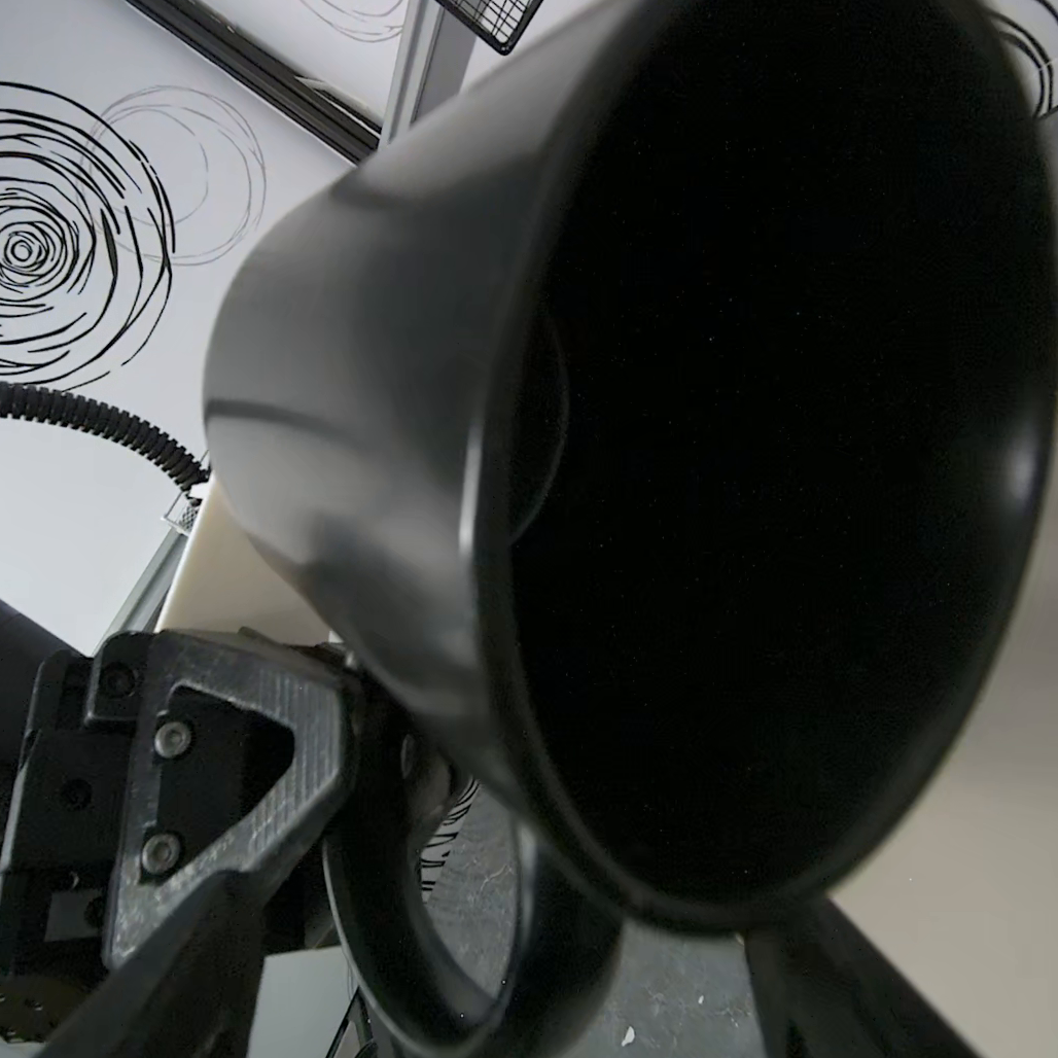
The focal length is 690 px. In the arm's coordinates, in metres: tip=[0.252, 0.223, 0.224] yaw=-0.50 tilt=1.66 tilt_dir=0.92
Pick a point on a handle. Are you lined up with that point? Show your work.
Handle: pixel (484, 1036)
Going straight down, the gripper lands: right of the picture
Offset right in the picture ≈ -0.007 m
Offset up in the picture ≈ -0.013 m
Picture right, in the arm's axes = (cos(yaw), sin(yaw)) = (cos(-0.50), sin(-0.50)) = (0.878, -0.479)
Picture up, in the arm's axes = (-sin(yaw), cos(yaw)) = (0.479, 0.878)
Move = offset right × picture right + offset up × picture up = -0.007 × (0.878, -0.479) + (-0.013) × (0.479, 0.878) = (-0.012, -0.008) m
New position = tip + move = (0.252, 0.223) + (-0.012, -0.008) = (0.240, 0.215) m
Distance to move = √((-0.012)² + (-0.008)²) = 0.014 m
Lined up (within 0.02 m)? 0.014 < 0.02, so yes
